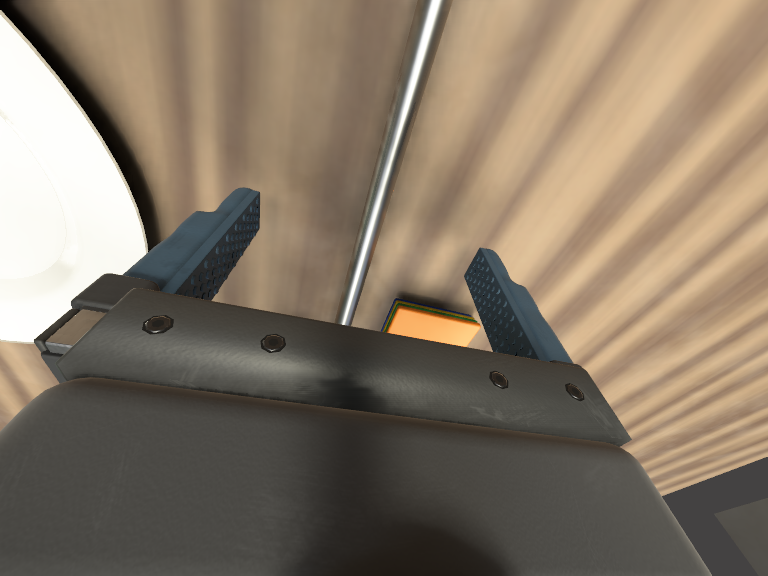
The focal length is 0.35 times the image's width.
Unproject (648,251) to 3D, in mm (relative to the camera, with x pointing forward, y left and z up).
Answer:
(198, -179, 25)

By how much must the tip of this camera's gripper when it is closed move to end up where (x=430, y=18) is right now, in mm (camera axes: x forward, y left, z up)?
(-36, -24, 80)

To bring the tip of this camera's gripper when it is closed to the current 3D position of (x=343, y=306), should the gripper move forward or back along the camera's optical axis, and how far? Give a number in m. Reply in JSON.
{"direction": "forward", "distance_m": 0.059}

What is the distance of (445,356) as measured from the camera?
6.9 centimetres

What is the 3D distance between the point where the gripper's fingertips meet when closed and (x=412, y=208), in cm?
4.2

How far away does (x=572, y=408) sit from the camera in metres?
0.07

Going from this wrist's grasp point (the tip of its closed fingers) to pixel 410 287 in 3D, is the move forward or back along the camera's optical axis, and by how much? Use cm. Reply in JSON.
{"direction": "forward", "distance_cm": 6.5}

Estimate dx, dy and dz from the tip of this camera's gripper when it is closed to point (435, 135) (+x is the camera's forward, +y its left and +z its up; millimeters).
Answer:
(2, -33, 54)

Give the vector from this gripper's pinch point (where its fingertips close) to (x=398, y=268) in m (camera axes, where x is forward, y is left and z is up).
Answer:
(0.055, -0.016, -0.012)

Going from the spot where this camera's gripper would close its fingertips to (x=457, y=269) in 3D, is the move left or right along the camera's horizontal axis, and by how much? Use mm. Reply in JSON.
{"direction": "right", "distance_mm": 57}

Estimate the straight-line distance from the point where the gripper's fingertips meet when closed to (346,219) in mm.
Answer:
39

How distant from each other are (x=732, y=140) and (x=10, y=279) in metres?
0.45

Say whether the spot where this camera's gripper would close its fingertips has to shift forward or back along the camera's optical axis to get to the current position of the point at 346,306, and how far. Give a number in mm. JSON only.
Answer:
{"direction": "forward", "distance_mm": 59}

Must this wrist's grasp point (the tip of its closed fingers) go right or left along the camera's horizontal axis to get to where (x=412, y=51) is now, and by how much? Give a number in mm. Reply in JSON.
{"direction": "right", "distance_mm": 17}

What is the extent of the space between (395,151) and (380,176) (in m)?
0.01

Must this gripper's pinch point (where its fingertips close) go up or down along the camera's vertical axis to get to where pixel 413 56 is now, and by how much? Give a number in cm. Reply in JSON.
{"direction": "up", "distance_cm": 7.1}

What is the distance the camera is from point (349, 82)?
5.43 inches

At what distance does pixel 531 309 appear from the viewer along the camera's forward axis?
0.392ft

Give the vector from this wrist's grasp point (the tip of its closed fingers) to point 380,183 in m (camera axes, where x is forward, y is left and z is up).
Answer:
(0.004, -0.004, 0.029)

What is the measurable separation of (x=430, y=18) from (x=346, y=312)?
0.16m
